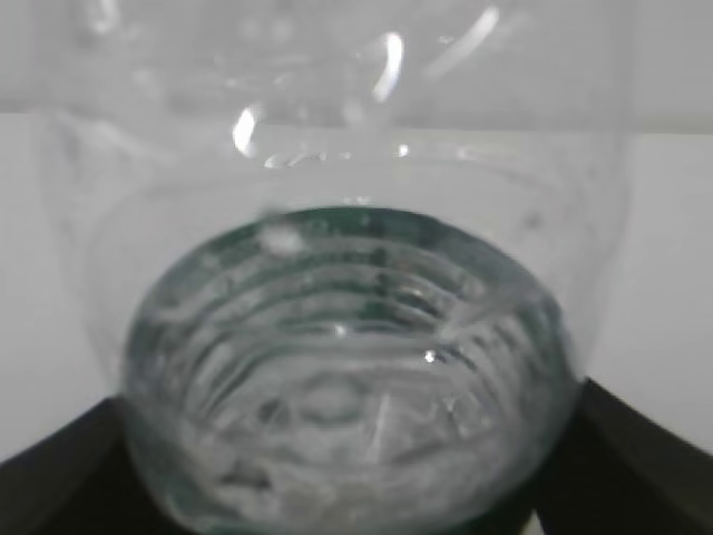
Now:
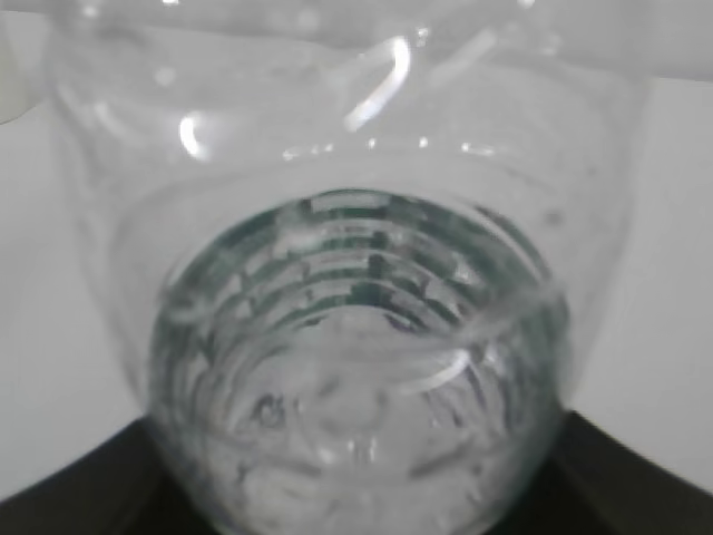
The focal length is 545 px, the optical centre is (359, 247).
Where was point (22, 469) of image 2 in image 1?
out of view
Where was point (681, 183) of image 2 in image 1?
[619, 272]
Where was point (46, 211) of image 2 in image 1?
out of view
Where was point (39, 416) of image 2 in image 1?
out of view
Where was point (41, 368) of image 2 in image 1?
out of view
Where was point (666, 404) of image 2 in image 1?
out of view
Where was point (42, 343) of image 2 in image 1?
out of view
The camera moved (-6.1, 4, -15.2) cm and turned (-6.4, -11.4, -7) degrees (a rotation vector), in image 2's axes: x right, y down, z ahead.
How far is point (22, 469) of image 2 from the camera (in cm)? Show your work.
Match in image 1: out of view, so can't triangulate
Estimated depth ≈ 21.3 cm
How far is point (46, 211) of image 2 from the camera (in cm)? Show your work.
Match in image 1: out of view, so can't triangulate
Estimated depth ≈ 34.2 cm
